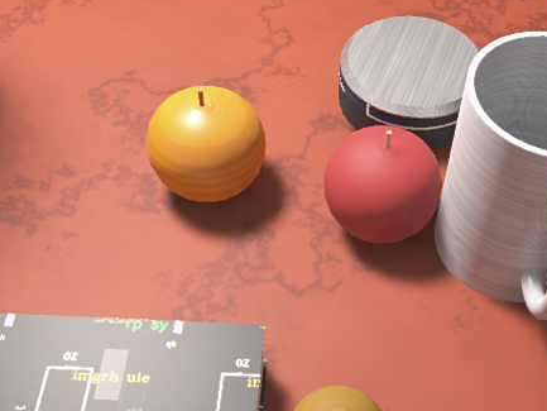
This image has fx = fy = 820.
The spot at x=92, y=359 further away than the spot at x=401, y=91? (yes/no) No
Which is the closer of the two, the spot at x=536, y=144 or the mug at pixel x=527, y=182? The mug at pixel x=527, y=182
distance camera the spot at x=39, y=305 About 40.6 cm
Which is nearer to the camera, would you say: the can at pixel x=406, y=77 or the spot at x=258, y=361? The spot at x=258, y=361
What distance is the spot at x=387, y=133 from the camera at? About 38.2 cm
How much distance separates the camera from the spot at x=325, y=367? About 37.9 cm
